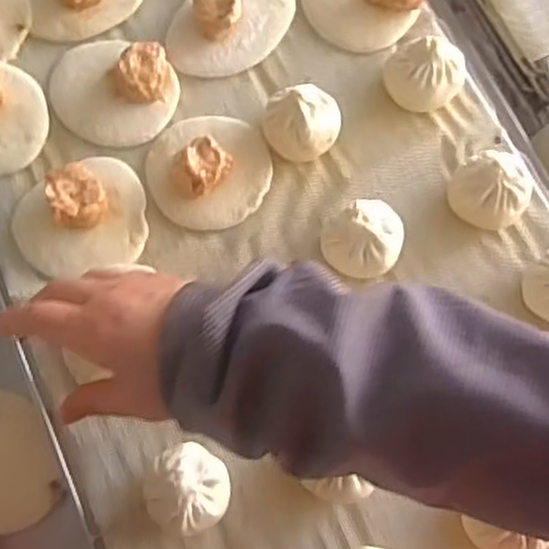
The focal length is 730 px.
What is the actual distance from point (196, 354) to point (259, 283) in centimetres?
4.7

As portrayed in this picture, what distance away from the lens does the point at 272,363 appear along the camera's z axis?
31.9 centimetres

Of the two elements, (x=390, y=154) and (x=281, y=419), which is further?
(x=390, y=154)

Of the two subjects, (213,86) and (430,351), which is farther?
(213,86)

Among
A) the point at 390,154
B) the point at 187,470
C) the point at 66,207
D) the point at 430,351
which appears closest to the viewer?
the point at 430,351

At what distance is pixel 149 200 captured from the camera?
0.54 m

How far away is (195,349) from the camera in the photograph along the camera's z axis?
333 mm

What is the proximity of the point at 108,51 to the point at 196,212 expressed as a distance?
0.15m

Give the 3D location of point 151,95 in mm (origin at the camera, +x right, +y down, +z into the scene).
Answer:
(-92, -133, 550)

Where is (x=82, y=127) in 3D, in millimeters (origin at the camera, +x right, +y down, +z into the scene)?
(-146, -111, 559)

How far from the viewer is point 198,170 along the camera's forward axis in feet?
1.68

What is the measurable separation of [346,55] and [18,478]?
409 millimetres

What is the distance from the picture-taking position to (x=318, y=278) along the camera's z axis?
1.129 ft

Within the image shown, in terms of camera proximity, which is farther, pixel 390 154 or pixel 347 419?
pixel 390 154

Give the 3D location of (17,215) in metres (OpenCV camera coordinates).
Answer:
(-0.189, -0.043, 0.536)

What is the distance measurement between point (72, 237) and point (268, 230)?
0.14 m

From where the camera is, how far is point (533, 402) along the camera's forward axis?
0.965 ft

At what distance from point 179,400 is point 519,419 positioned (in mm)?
151

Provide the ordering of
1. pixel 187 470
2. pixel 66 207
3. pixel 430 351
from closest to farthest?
pixel 430 351, pixel 187 470, pixel 66 207

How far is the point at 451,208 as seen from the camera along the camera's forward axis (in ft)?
1.77

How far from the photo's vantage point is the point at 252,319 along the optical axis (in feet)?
1.08

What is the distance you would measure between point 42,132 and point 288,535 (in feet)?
1.13

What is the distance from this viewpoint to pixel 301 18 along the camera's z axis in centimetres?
59.7
